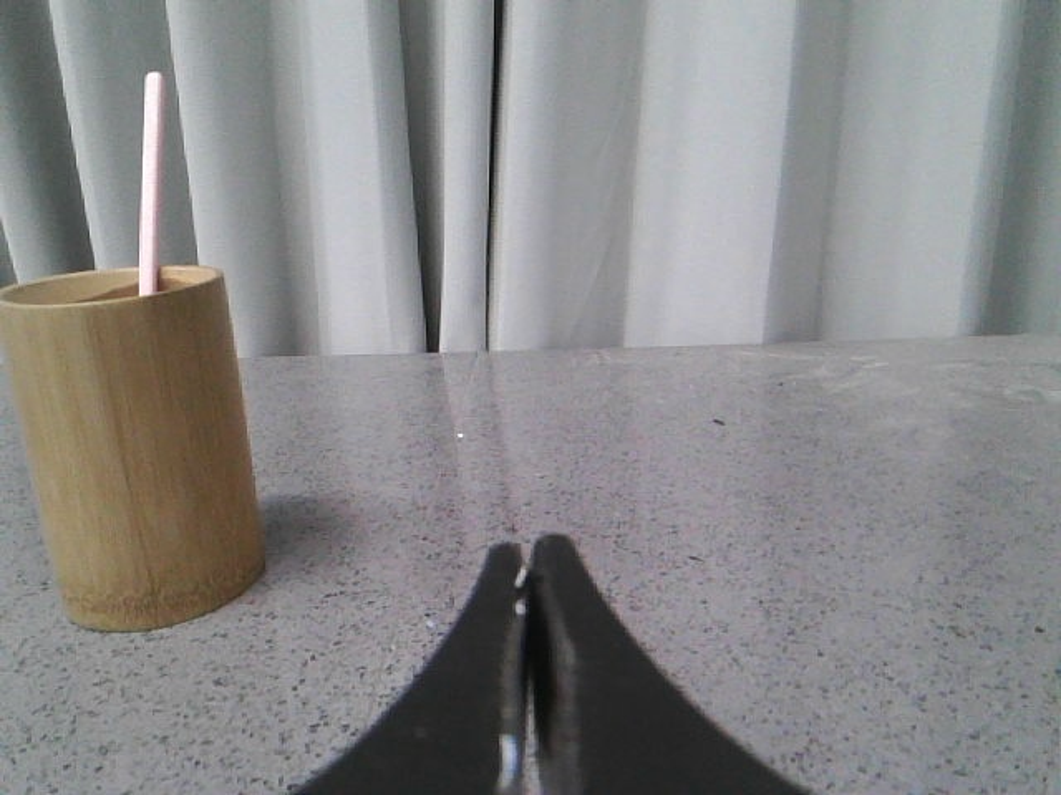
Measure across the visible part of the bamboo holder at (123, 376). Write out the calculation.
True span ≈ 14.9 cm
Opposite edges: (106, 270), (162, 625)
Apparent span = √((162 − 106)² + (625 − 270)²) = 359 px
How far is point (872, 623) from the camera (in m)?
0.30
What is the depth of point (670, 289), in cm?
70.0
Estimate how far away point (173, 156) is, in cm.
68.4
